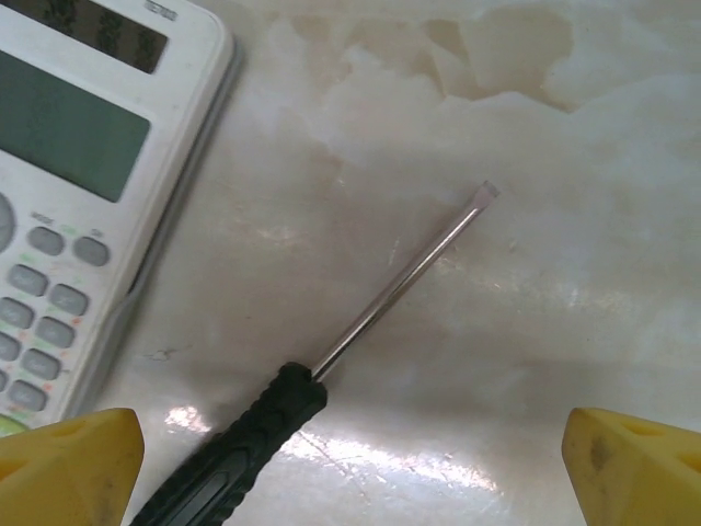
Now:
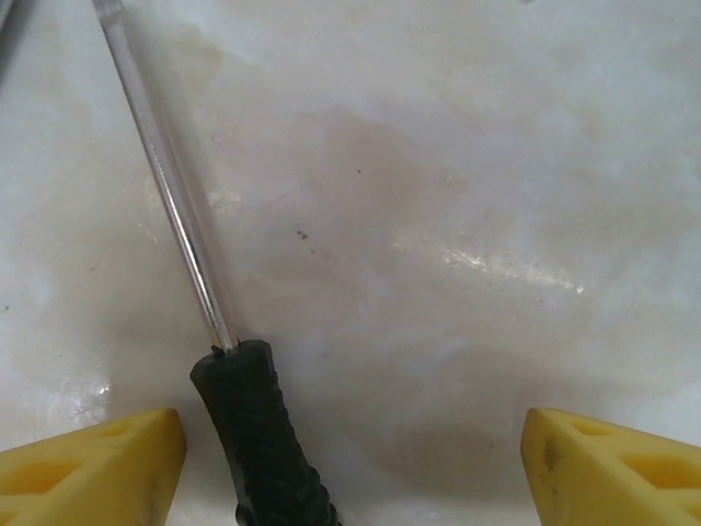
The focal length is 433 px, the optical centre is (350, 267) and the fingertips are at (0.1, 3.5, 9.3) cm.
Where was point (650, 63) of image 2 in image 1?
[670, 153]
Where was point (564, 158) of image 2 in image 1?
[603, 228]
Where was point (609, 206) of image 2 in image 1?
[642, 264]
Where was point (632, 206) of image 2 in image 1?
[662, 264]
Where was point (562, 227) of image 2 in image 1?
[604, 281]
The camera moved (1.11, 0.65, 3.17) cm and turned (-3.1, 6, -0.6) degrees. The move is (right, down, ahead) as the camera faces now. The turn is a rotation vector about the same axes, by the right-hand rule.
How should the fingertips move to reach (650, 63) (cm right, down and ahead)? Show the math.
Match in image 1: (670, 153)
Lens distortion: small
Corrected for the turn = (670, 153) rotated by (3.1, -6, 0.6) degrees = (610, 139)
Shift in y = 139 - 63 = 76 px
Pixels from centre = 139 - 267 = -128 px
Depth = (focal length · move down - pixels from centre · move ahead) / shift = (433 · 0.65 - (-128) · 3.17) / 76 = (281.45 - (-405.76)) / 76 = 687.21 / 76 = 9.0 cm
Right of the camera = (x - centre x) · depth / focal length = (650 - 350) · 9.0 / 433 = 6.2 cm
Down from the camera = (y - centre y) · depth / focal length = (63 - 267) · 9.0 / 433 = -4.2 cm
From the fingertips = (right, down, depth) - fingertips = (6.2, -4.2, 9.0) - (0.1, 3.5, 9.3) = (6.1, -7.7, -0.3) cm
Is that point where the fingertips would close? no
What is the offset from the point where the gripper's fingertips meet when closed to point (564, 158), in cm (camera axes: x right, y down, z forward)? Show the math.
Match in image 1: (603, 228)
Lens distortion: small
Corrected for the turn = (603, 228) rotated by (3.1, -6, 0.6) degrees = (547, 209)
Shift in y = 209 - 158 = 51 px
Pixels from centre = 209 - 267 = -58 px
Depth = (focal length · move down - pixels from centre · move ahead) / shift = (433 · 0.65 - (-58) · 3.17) / 51 = (281.45 - (-183.86)) / 51 = 465.31 / 51 = 9.1 cm
Right of the camera = (x - centre x) · depth / focal length = (564 - 350) · 9.1 / 433 = 4.5 cm
Down from the camera = (y - centre y) · depth / focal length = (158 - 267) · 9.1 / 433 = -2.3 cm
From the fingertips = (right, down, depth) - fingertips = (4.5, -2.3, 9.1) - (0.1, 3.5, 9.3) = (4.4, -5.8, -0.2) cm
Is that point where the fingertips would close? no
